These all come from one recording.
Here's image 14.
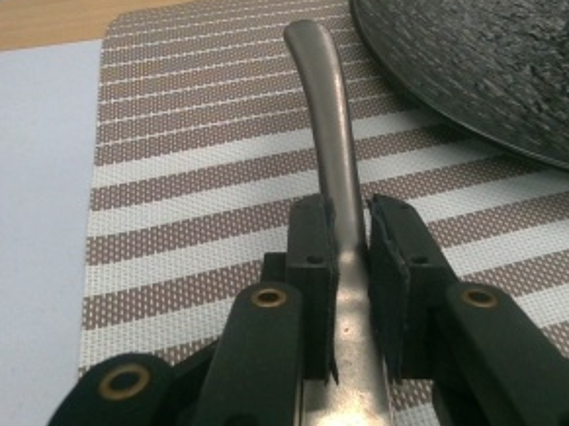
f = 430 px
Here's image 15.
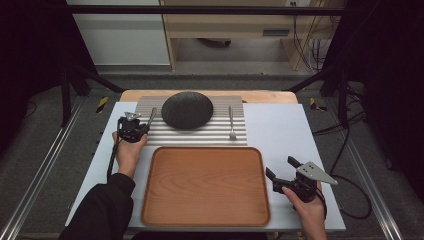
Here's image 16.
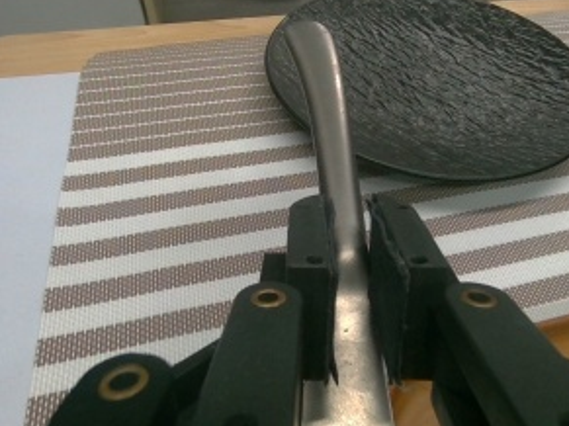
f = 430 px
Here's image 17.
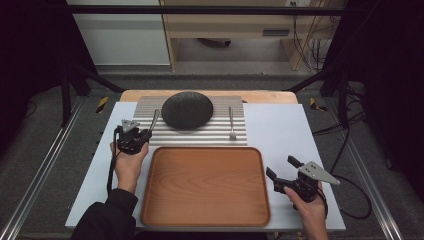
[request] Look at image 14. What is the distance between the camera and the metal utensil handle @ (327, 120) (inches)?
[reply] 4.9
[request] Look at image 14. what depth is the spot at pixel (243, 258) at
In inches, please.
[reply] 5.7
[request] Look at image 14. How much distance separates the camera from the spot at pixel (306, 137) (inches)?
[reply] 6.9
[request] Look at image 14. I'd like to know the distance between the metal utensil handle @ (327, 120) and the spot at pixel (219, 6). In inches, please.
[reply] 5.9
